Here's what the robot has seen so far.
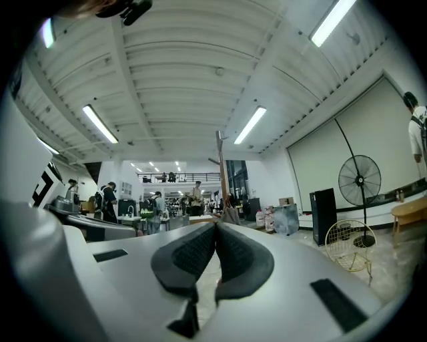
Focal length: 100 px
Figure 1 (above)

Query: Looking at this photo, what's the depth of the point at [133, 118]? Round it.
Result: 1.9 meters
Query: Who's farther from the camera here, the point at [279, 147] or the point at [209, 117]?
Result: The point at [279, 147]
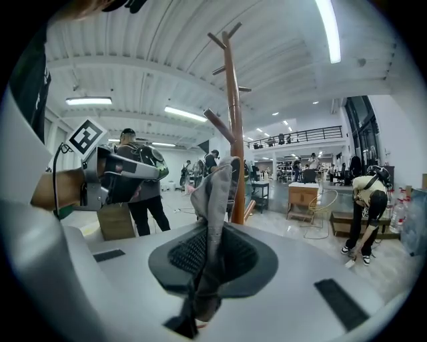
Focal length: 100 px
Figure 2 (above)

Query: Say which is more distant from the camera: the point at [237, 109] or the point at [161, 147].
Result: The point at [161, 147]
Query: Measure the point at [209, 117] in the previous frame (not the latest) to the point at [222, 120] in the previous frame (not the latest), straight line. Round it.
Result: 0.4 meters
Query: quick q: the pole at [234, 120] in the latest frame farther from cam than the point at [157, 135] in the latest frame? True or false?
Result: False
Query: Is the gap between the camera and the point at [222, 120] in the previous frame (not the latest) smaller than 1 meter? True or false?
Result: False
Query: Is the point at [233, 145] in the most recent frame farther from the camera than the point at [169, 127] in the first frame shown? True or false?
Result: False
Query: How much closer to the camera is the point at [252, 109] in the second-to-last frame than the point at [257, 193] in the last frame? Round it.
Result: 0.8 meters
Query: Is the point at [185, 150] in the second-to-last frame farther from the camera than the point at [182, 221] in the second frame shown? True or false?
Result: True
